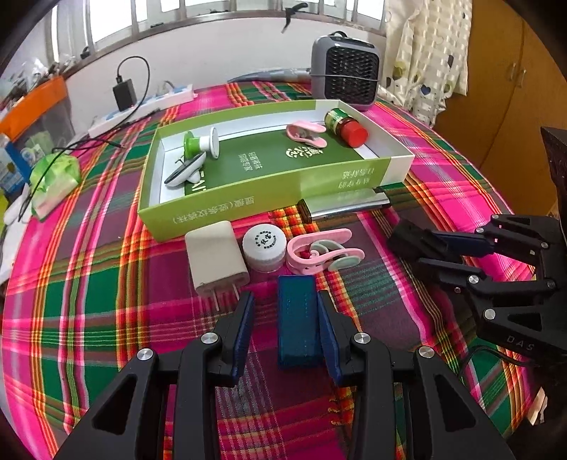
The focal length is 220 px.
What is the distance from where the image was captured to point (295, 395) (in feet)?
0.310

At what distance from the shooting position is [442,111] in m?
0.689

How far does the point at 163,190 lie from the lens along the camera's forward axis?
0.589 feet

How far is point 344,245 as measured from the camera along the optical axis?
0.495 ft

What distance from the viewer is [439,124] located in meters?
0.742

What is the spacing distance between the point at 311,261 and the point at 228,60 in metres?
0.645

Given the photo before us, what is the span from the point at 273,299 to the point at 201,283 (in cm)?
4.3

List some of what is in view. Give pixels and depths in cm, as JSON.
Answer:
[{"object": "green-and-white spool", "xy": [202, 143], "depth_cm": 18.9}, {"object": "slim white-and-grey gadget", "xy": [186, 170], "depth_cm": 16.3}, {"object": "shallow green cardboard box", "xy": [227, 209], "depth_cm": 14.8}, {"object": "red-capped jar", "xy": [347, 127], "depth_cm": 21.1}, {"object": "matte beige wall plug", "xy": [216, 258], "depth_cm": 12.1}, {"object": "flat blue rectangular block", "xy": [298, 318], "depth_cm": 10.6}]

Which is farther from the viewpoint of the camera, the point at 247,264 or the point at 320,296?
the point at 247,264

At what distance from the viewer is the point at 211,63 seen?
1.446 ft

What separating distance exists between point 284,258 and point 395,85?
2.298 feet

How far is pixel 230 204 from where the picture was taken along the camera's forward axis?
0.476 feet

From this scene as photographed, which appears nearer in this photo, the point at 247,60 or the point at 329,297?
the point at 329,297

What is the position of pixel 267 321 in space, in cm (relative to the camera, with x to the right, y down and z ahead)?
(-0.9, 4.6, 11.9)

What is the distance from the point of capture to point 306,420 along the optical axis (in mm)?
85

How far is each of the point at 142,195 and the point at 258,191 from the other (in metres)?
0.085

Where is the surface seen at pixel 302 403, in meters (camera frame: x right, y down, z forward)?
(0.010, 0.086, 0.092)

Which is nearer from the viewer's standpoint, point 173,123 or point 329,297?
point 329,297
